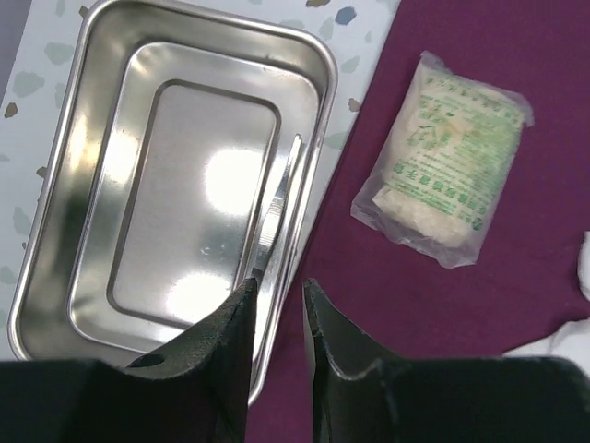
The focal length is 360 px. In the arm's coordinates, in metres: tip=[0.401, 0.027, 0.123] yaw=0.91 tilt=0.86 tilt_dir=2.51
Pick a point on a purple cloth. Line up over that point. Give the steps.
Purple cloth: pixel (527, 46)
Going straight down, the gripper lands at: (292, 263)
Offset right in the picture ~ 0.168 m
Offset up in the picture ~ 0.154 m
Picture right, in the arm's axes = (cos(yaw), sin(yaw)) = (cos(0.91), sin(0.91)) = (0.614, 0.790)
Picture up, in the arm's axes = (-sin(yaw), cos(yaw)) = (-0.790, 0.614)
Move = offset right * picture right + offset up * picture up = 0.168 * (0.614, 0.790) + 0.154 * (-0.790, 0.614) = (-0.019, 0.227) m
New position = tip + move = (0.401, 0.027) + (-0.019, 0.227) = (0.382, 0.254) m
Length of the move = sqrt((-0.019)**2 + 0.227**2) = 0.228 m
Lined up already (within 0.02 m)? 0.228 >= 0.02, so no
